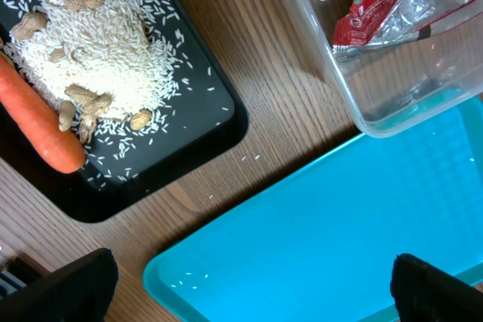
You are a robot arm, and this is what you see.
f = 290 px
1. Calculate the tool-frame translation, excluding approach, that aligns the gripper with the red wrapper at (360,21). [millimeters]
right by 76mm, up by 71mm
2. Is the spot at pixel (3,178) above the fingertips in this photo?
yes
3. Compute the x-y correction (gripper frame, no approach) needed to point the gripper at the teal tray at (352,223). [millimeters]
right by 117mm, down by 147mm
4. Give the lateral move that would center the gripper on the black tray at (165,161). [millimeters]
left by 87mm
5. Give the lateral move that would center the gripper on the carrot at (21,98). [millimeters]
left by 183mm
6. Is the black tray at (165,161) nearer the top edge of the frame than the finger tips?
yes
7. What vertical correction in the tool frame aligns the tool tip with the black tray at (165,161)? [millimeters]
down by 53mm
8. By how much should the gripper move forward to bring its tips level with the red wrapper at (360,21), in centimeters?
about 15.9cm
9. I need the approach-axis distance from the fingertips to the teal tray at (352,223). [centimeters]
about 20.9cm
